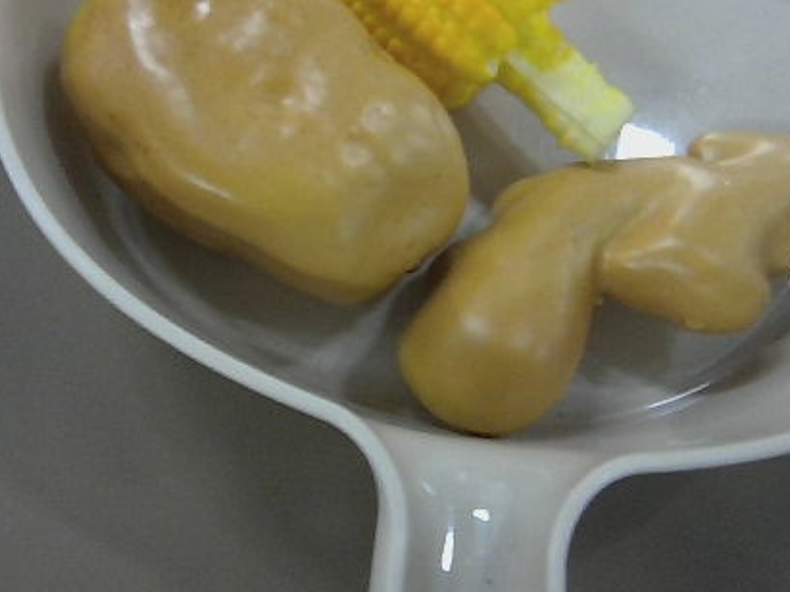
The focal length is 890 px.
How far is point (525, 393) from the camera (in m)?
0.188
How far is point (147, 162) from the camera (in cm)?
18.0
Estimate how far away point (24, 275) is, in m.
0.217
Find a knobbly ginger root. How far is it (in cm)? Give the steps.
Position in the image: (681, 239)
Opposite edges: (611, 161), (684, 325)
Span in pixels = √((684 − 611)² + (325 − 161)²) = 180 px
Actual span ≈ 4.1 cm
Distance = focal length × actual span / span in pixels = 890 × 4.1 / 180 = 20.3 cm
